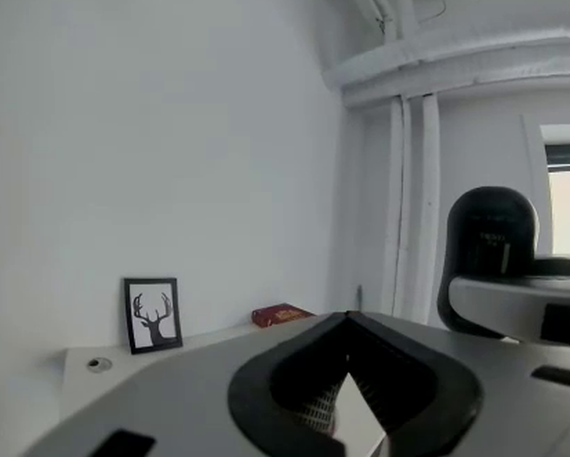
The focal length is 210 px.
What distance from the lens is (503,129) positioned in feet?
2.123

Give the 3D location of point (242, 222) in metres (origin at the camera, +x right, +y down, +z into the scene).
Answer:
(-0.156, -0.019, 0.775)

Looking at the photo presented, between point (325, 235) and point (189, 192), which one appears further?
point (325, 235)

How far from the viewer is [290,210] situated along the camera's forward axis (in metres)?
0.925

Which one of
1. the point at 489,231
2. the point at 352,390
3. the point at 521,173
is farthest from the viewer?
the point at 521,173

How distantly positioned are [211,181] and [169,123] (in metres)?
0.224

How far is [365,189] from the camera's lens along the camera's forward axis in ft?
4.260

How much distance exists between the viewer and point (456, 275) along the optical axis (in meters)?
0.099

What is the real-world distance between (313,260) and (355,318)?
954 millimetres

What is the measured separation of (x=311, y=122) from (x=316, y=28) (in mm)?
654

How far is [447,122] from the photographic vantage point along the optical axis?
2.858 feet

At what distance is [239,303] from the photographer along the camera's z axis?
0.782 m

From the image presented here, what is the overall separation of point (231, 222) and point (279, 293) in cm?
37.2

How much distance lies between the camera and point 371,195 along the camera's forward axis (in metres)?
1.261

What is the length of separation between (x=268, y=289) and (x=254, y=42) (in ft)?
3.404

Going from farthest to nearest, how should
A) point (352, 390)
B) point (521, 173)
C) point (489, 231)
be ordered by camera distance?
point (521, 173) > point (352, 390) > point (489, 231)

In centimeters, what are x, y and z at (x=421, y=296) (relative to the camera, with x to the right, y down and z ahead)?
(62.6, 34.2, 83.1)

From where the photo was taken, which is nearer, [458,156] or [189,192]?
[189,192]

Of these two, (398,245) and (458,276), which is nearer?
(458,276)

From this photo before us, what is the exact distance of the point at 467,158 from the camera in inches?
31.70

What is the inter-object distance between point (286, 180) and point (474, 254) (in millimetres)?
842

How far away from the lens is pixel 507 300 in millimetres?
61

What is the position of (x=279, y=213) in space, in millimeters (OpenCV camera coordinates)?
(-24, -63, 883)
